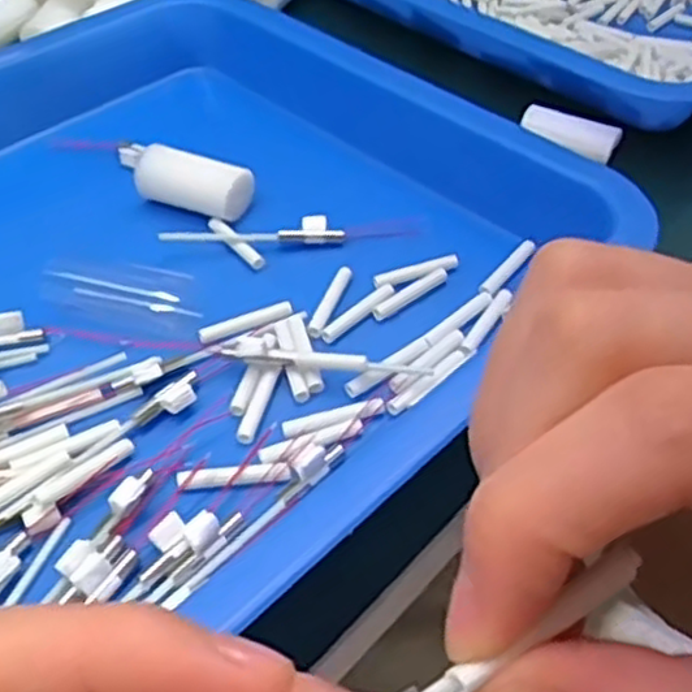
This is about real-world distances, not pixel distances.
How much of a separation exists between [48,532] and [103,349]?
0.213 ft

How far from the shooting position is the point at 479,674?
110mm

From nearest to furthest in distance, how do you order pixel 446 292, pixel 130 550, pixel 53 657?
pixel 53 657 → pixel 130 550 → pixel 446 292

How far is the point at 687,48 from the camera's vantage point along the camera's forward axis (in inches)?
14.97

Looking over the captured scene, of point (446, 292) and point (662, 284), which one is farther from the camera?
point (446, 292)

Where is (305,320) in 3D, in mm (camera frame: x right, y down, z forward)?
(-13, -8, 277)

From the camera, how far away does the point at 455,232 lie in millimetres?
307

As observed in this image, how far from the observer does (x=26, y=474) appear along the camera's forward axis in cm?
23.7

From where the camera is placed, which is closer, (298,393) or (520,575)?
(520,575)

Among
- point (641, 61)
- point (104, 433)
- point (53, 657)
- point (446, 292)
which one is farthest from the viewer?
point (641, 61)

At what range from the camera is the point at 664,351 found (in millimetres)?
108

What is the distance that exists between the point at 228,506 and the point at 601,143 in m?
0.214

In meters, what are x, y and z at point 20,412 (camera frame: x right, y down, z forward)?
(-0.093, 0.019, 0.253)

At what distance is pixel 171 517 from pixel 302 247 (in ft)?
0.374

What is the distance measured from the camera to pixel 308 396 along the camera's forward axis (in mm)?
258

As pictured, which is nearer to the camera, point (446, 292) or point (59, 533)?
point (59, 533)

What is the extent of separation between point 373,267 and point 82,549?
132mm

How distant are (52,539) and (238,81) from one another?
23.7cm

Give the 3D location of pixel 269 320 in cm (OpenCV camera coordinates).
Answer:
(-2.4, -0.8, 27.7)

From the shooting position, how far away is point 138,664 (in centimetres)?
10.5

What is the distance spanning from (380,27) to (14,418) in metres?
0.290

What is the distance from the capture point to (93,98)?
0.393 meters

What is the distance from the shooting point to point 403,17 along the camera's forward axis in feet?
1.369
